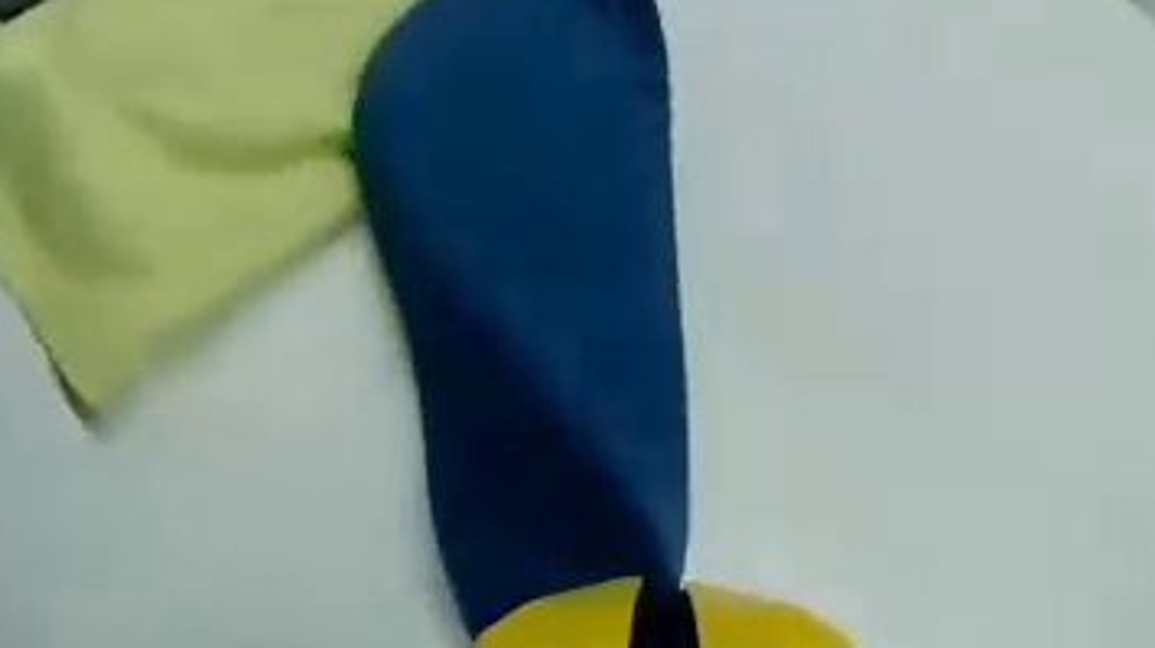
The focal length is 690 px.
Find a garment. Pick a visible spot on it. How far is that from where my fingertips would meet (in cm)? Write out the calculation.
Where the fingertips would meet: at (723, 566), depth ≈ 12.8 cm
Garment: at (509, 105), depth ≈ 25.6 cm
Forward = object depth - fingertip depth = 25.6 - 12.8 = 12.8 cm
Right of the fingertips ≈ -7.2 cm
Down from the fingertips ≈ -12.5 cm
Distance = sqrt(forward^2 + right^2 + down^2) = sqrt(12.8^2 + (-7.2)^2 + (-12.5)^2) = 19.3 cm
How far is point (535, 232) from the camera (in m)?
0.224
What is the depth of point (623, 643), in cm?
8.5
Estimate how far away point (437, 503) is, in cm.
17.6
